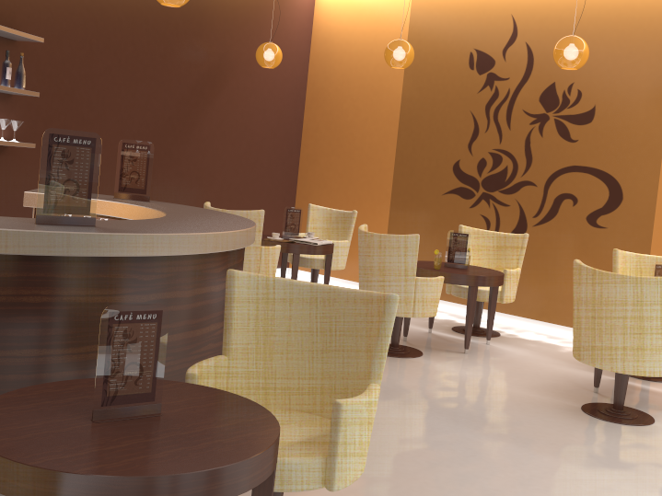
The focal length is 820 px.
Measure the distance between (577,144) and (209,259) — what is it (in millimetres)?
5243

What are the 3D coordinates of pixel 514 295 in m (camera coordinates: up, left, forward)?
(-0.46, -1.76, 7.82)

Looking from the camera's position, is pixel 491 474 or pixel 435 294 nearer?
pixel 491 474

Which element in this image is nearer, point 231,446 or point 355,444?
point 231,446

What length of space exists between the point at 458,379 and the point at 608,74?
3.72m

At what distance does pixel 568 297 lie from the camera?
8.22 metres

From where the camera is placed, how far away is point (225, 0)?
919 centimetres

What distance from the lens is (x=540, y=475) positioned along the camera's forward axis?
4225mm

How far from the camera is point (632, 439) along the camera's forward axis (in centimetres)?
498

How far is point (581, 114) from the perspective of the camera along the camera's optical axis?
810cm

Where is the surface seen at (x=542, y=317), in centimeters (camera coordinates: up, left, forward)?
(-71, -219, 841)

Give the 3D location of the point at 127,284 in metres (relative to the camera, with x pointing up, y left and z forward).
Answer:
(-0.16, 0.89, 3.61)

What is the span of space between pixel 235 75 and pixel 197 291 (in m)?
5.96

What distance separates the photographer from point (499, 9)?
28.4 feet

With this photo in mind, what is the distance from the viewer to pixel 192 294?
394 centimetres

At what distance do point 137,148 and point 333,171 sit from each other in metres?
4.75

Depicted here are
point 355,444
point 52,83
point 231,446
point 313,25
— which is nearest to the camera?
point 231,446

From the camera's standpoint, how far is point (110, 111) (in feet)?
26.3

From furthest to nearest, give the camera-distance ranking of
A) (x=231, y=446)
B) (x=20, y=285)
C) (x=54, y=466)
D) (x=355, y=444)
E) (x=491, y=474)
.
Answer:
1. (x=491, y=474)
2. (x=20, y=285)
3. (x=355, y=444)
4. (x=231, y=446)
5. (x=54, y=466)

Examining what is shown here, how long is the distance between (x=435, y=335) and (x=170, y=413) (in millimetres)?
5354

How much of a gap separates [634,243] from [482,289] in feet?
5.10

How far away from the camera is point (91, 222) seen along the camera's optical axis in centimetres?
365

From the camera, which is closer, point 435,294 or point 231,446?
point 231,446
